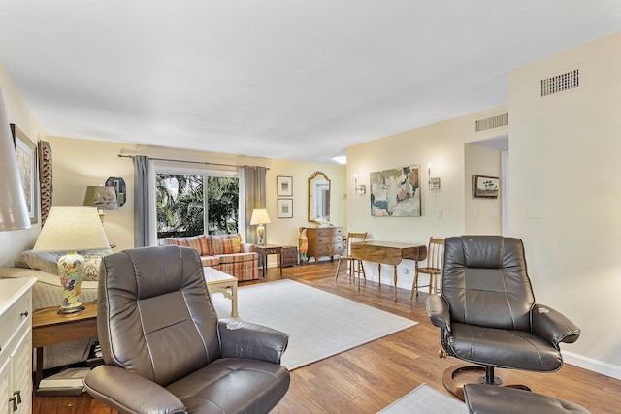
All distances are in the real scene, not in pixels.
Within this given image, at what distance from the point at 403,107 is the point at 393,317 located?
94.6 inches

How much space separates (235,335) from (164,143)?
4310mm

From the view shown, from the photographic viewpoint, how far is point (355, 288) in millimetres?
4699

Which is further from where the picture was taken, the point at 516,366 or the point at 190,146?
the point at 190,146

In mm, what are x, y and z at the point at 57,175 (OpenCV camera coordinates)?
(-3810, -483, 4590)

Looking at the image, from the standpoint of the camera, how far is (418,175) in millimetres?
4488

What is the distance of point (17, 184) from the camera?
3.46 ft

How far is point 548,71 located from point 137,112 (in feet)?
13.4

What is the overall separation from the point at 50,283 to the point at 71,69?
1696 mm

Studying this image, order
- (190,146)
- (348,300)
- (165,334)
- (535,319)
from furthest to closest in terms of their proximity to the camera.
(190,146), (348,300), (535,319), (165,334)

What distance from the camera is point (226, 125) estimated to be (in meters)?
4.11

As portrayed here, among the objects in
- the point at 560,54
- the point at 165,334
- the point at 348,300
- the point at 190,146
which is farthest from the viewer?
the point at 190,146

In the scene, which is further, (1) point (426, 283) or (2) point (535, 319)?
(1) point (426, 283)

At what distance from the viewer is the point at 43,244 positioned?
1846mm

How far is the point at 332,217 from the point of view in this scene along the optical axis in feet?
24.9

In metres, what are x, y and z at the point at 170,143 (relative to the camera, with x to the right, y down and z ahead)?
(-2.34, -1.07, 5.09)

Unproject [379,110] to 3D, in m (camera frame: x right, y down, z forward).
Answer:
(0.82, -1.14, 3.58)

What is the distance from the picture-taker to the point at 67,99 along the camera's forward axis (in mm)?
3107

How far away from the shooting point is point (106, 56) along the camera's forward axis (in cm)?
228

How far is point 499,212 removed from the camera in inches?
171

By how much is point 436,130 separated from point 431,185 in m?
0.77

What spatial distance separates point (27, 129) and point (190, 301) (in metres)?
2.95

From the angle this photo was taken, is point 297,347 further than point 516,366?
Yes
